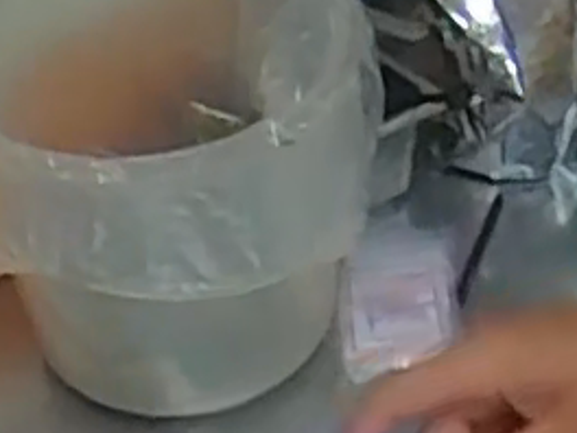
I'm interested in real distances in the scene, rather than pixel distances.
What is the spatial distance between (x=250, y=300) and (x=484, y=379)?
328 millimetres

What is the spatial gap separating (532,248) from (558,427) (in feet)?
1.930

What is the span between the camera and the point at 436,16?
948mm

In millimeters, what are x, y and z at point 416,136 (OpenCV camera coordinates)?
(98, -61, 945)

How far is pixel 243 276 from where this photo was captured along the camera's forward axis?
0.769 m

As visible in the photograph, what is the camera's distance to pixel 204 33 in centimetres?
87.9

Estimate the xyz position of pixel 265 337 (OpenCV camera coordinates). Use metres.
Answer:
(-0.016, 0.080, 0.826)

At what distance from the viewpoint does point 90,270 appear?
72.2cm

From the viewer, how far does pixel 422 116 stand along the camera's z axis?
93.5 centimetres

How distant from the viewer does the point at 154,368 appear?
80.9 centimetres

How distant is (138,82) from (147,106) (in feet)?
0.101

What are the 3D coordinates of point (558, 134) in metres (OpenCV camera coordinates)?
(0.220, -0.068, 1.016)

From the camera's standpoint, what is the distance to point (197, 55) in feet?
2.959

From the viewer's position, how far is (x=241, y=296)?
783 millimetres

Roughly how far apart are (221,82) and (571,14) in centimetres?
28.3

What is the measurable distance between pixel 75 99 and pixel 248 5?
164 mm

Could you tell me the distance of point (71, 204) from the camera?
67.2cm

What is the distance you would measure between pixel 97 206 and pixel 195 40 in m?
0.240
